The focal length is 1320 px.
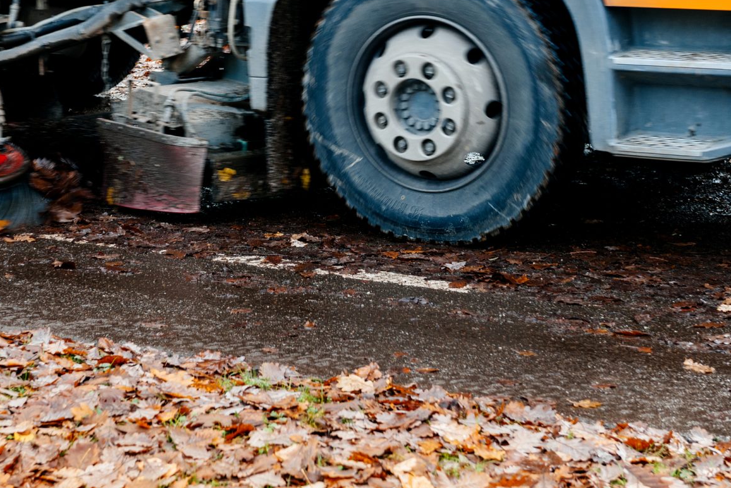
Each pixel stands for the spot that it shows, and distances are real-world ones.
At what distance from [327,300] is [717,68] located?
1655 millimetres

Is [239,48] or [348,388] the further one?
[239,48]

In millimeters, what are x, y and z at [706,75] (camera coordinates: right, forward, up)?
(1247, 4921, 622)

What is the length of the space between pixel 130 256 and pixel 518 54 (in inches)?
71.4

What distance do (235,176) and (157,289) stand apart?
1043 millimetres

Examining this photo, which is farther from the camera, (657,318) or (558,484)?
(657,318)

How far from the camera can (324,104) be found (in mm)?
5696

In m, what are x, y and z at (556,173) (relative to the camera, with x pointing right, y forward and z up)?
(0.75, 5.27, 0.28)

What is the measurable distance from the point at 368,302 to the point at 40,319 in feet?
3.95

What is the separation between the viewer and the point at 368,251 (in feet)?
18.3

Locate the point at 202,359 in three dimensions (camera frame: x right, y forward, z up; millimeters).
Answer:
(-522, 4214, -369)

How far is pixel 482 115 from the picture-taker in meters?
5.32

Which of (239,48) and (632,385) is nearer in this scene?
(632,385)

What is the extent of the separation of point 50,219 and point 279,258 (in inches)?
51.0

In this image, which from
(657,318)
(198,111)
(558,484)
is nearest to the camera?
(558,484)

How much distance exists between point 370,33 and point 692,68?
1.34 metres

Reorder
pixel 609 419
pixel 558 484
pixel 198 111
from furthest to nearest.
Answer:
pixel 198 111
pixel 609 419
pixel 558 484

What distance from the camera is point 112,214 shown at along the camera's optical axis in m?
6.16

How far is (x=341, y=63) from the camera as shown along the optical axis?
18.4ft

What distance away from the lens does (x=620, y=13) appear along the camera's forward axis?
16.6ft

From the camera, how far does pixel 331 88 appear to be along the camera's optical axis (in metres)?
5.66

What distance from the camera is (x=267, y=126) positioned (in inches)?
231

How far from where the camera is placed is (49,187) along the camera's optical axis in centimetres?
627
